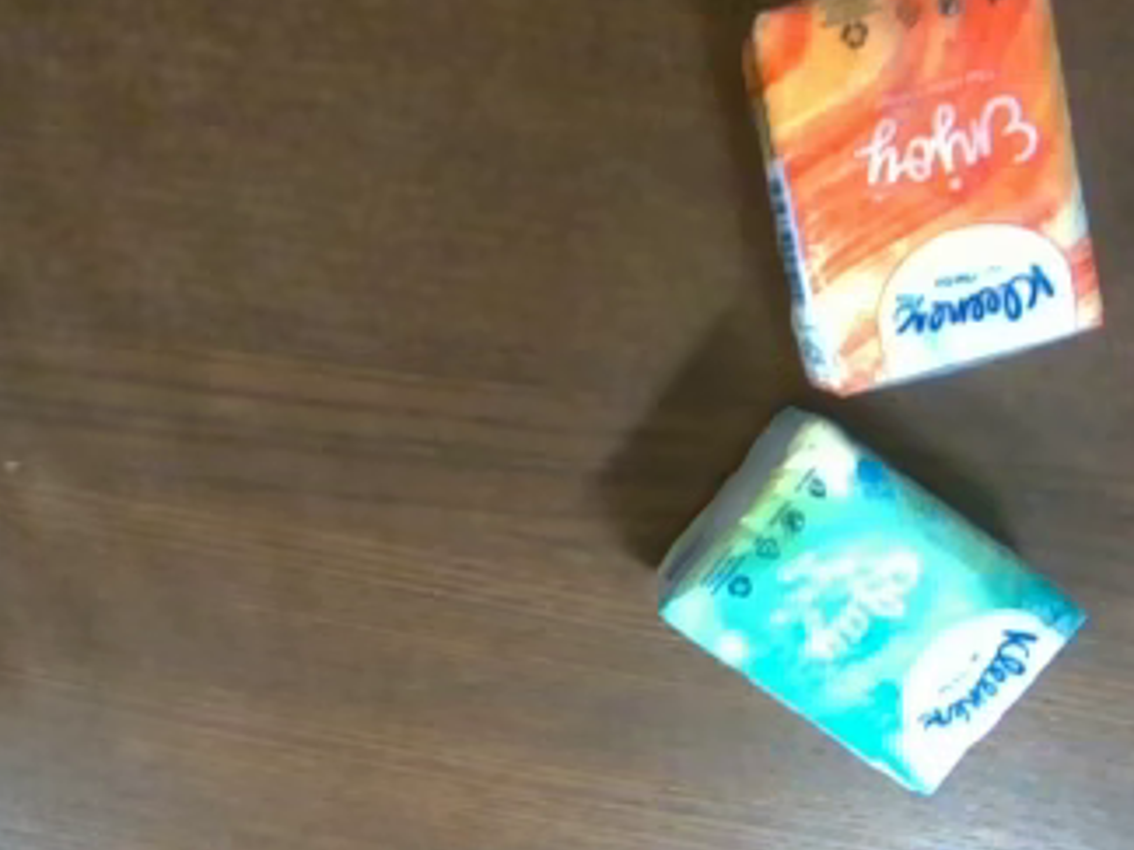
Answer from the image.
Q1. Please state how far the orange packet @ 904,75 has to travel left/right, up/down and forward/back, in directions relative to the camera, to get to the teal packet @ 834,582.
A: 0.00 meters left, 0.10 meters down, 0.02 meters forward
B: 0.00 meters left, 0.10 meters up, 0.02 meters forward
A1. A

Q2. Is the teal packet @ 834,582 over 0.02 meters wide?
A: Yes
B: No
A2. A

